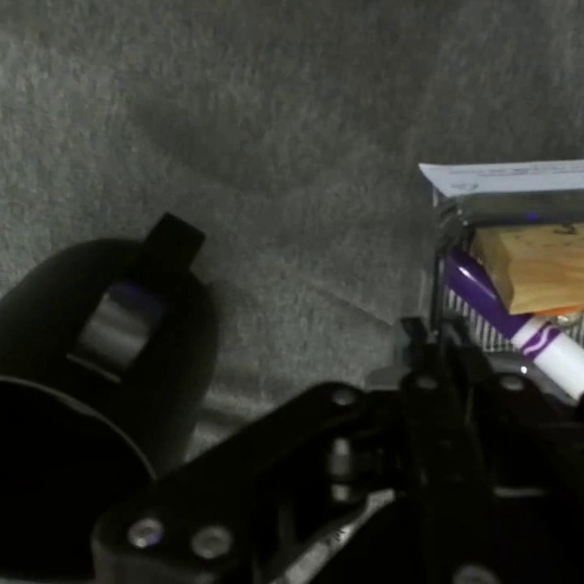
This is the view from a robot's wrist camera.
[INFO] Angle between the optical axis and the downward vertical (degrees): 30
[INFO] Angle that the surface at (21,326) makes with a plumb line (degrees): 3
